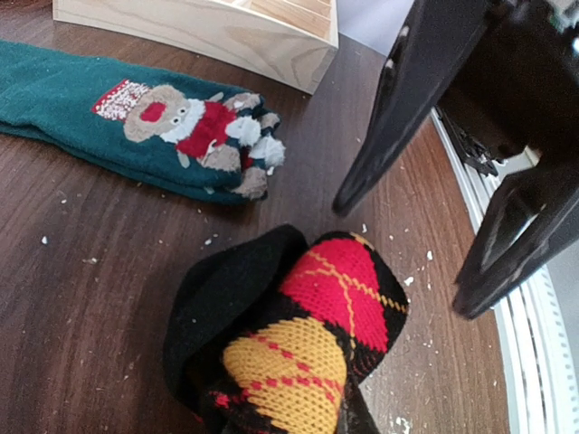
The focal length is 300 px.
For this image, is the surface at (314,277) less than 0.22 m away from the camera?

yep

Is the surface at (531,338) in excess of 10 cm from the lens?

yep

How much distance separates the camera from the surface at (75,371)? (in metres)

0.080 m

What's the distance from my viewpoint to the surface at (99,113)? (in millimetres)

130 mm

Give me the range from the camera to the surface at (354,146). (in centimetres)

22.3 cm

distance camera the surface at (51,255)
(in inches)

3.8 in

